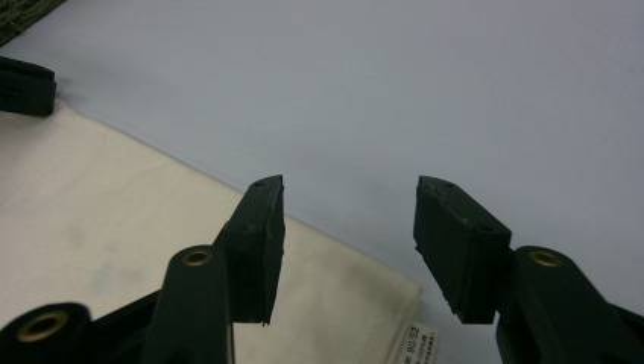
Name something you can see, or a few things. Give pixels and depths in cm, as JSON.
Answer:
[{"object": "cloth", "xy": [114, 228], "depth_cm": 16.6}, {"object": "small label", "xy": [416, 345], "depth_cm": 12.3}]

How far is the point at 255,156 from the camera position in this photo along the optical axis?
0.181 metres

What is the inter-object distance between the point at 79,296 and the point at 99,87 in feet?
0.499

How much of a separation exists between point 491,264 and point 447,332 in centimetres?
7.0

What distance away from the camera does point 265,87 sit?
0.209 m

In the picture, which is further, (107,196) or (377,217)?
(107,196)

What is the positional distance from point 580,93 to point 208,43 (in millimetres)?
238

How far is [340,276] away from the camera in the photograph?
0.458ft

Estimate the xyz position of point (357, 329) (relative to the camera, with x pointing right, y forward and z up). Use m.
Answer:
(0.014, 0.127, -0.057)

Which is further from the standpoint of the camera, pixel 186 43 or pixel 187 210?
pixel 186 43

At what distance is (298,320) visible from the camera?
0.433 ft

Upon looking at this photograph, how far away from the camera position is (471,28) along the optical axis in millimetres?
215

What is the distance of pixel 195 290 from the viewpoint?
0.062 m

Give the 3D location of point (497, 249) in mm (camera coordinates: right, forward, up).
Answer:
(37, 69, -14)

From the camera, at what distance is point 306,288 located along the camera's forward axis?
0.139m

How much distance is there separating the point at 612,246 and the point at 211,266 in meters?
0.158

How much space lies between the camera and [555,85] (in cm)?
18.1

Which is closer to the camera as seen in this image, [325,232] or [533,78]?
[325,232]
